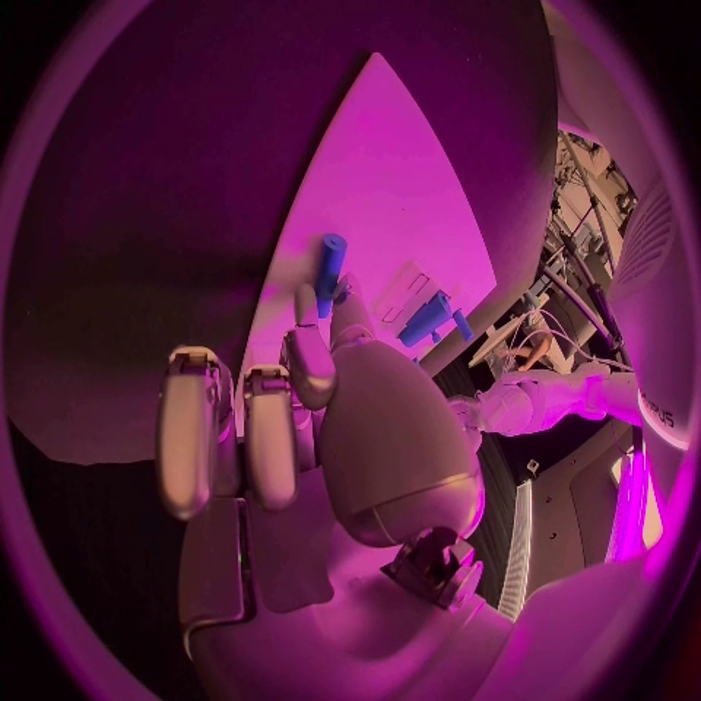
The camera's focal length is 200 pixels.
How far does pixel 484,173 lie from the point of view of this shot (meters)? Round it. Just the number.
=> 0.11
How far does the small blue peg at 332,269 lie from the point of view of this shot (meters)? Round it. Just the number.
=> 0.11
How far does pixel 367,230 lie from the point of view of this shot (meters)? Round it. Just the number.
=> 0.12
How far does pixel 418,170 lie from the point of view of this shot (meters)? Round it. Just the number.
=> 0.10
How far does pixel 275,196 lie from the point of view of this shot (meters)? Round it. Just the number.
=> 0.08
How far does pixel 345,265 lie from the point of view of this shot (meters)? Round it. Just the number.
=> 0.13
